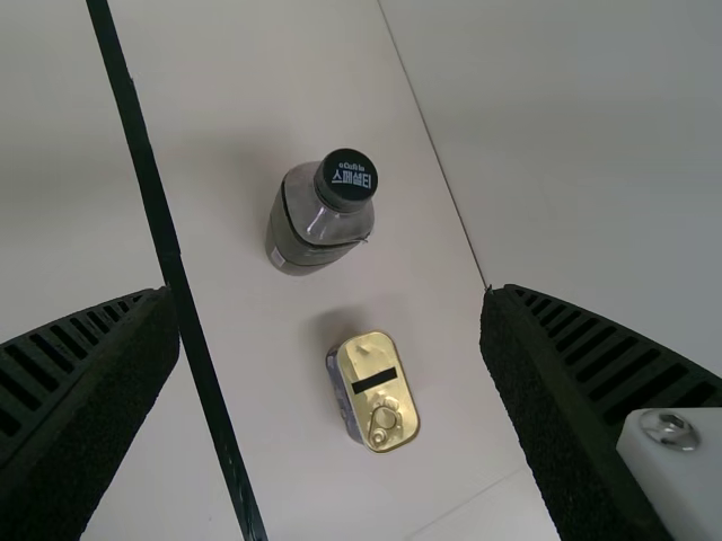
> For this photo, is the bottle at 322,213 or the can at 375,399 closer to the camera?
I'd say the bottle.
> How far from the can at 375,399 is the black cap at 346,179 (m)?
It's about 0.195 m.
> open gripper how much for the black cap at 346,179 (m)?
0.038 m wide.
